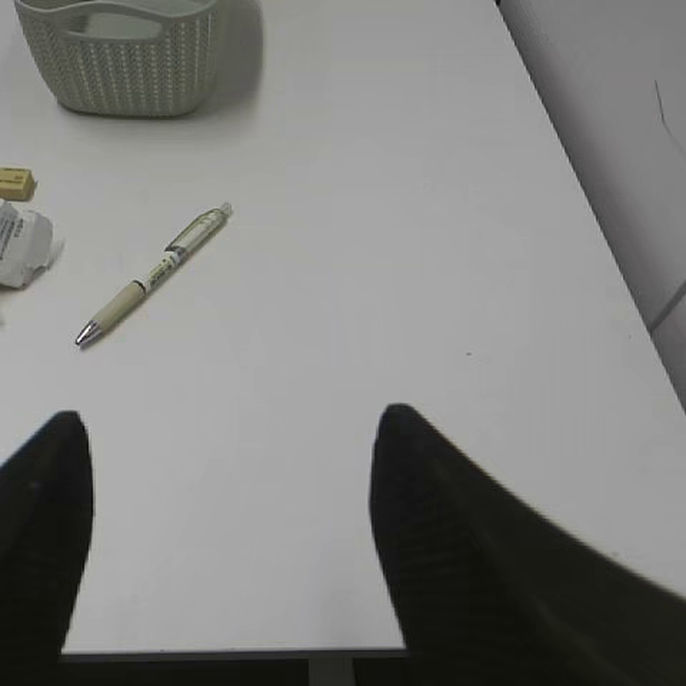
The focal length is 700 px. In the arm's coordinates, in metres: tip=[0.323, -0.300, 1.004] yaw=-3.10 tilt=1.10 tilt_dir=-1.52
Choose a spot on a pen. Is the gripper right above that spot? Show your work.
Pen: pixel (156, 276)
Going straight down, the gripper lands: below the picture
Error right in the picture ≈ -0.045 m
Error up in the picture ≈ 0.234 m
Picture right, in the arm's axes = (cos(yaw), sin(yaw)) = (cos(-3.10), sin(-3.10)) = (-0.999, -0.042)
Picture up, in the arm's axes = (-sin(yaw), cos(yaw)) = (0.042, -0.999)
Move = error right × picture right + error up × picture up = -0.045 × (-0.999, -0.042) + 0.234 × (0.042, -0.999) = (0.055, -0.232) m
New position = tip + move = (0.323, -0.300) + (0.055, -0.232) = (0.378, -0.532) m
Distance to move = √(0.055² + (-0.232)²) = 0.238 m
Lined up (within 0.02 m)? 0.238 ≥ 0.02, so no
